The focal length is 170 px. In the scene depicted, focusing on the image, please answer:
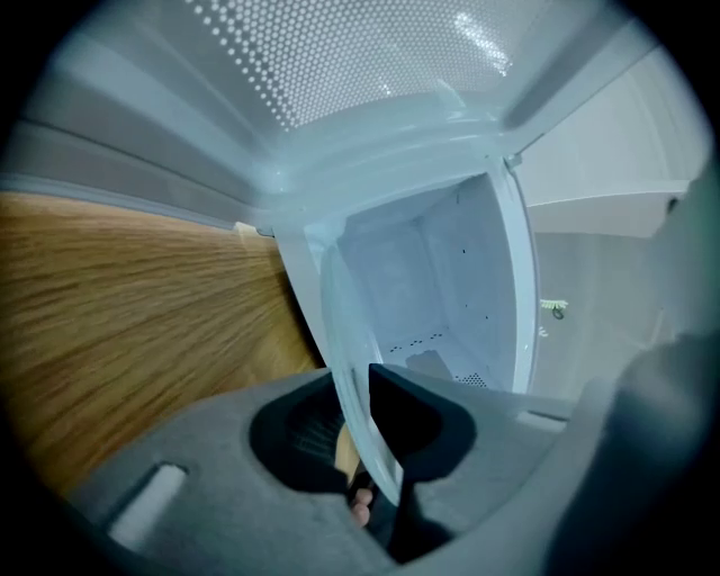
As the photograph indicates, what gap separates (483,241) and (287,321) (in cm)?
22.8

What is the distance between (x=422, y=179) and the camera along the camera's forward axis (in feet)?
0.40

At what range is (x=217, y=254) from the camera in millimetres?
94

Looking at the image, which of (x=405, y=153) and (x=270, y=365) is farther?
(x=270, y=365)

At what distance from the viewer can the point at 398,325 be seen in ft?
1.36

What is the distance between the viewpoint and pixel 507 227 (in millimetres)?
123

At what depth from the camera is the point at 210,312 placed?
0.260 ft

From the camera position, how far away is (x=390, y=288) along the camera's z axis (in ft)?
1.32

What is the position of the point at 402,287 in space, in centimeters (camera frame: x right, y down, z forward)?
(10.3, 0.6, 39.8)

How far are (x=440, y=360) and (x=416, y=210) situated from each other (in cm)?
28.9

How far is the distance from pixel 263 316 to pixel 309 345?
7.2cm

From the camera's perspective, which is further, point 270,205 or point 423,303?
point 423,303

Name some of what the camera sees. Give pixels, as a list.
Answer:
- clear round glass turntable plate (351, 336)

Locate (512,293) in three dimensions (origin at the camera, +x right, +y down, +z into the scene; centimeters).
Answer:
(15.6, 0.8, 13.8)

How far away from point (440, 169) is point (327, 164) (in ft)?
0.29

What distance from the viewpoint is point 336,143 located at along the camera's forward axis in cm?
6.8

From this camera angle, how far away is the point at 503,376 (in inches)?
6.83

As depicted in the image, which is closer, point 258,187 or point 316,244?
point 258,187
